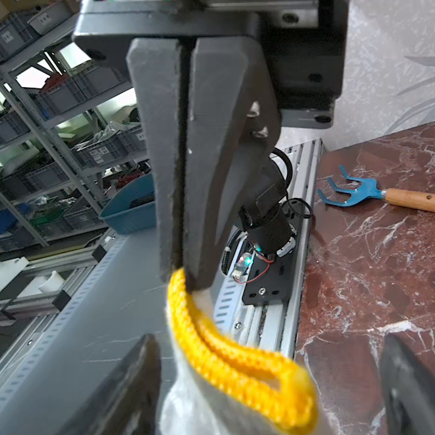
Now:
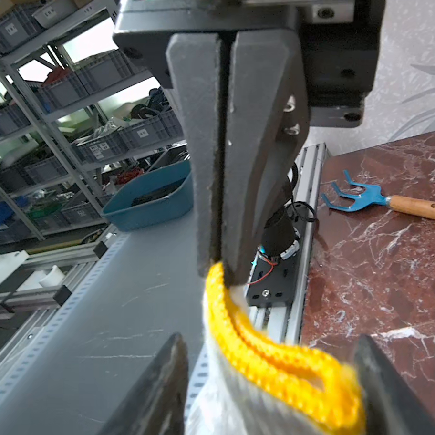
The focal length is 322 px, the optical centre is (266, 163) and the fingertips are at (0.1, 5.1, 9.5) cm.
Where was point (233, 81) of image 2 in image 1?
[192, 88]
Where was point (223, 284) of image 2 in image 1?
[185, 291]
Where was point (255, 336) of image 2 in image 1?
[220, 339]
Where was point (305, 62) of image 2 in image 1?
[271, 67]
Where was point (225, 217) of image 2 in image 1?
[187, 224]
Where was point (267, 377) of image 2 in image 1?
[228, 380]
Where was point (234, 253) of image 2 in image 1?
[195, 260]
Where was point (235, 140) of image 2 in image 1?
[196, 148]
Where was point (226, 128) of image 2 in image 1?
[187, 135]
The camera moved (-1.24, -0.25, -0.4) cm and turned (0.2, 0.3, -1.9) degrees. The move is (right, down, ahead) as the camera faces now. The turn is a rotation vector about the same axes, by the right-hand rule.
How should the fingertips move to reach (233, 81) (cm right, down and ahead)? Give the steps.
Same point in image 1: (192, 88)
Lens distortion: small
With the camera's turn undone = (192, 88) rotated by (-0.2, -0.3, 1.9) degrees = (193, 87)
Parallax in x = 193 - 233 = -40 px
Pixels from centre = 193 - 266 = -73 px
Depth = (focal length · move right - pixels from centre · move ahead) / parallax = (322 · (-1.24) - (-73) · (-0.4)) / (-40) = (-399.28 - 29.2) / (-40) = -428.48 / (-40) = 10.7 cm
Right of the camera ≈ -1.1 cm
Down from the camera ≈ -2.5 cm
Offset = (right, down, depth) - fingertips = (-1.1, -2.5, 10.7) - (0.1, 5.1, 9.5) = (-1.2, -7.6, 1.2) cm
Between the fingers? no
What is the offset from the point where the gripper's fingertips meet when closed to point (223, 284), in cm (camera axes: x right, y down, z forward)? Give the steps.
Same point in image 1: (185, 291)
Lens distortion: small
With the camera's turn undone = (185, 291) rotated by (-0.2, -0.3, 1.9) degrees = (179, 290)
Parallax in x = 179 - 223 = -44 px
Pixels from centre = 179 - 266 = -87 px
Depth = (focal length · move right - pixels from centre · move ahead) / parallax = (322 · (-1.24) - (-87) · (-0.4)) / (-44) = (-399.28 - 34.8) / (-44) = -434.08 / (-44) = 9.9 cm
Right of the camera ≈ -1.3 cm
Down from the camera ≈ 3.4 cm
Offset = (right, down, depth) - fingertips = (-1.3, 3.4, 9.9) - (0.1, 5.1, 9.5) = (-1.4, -1.7, 0.4) cm
Between the fingers? maybe
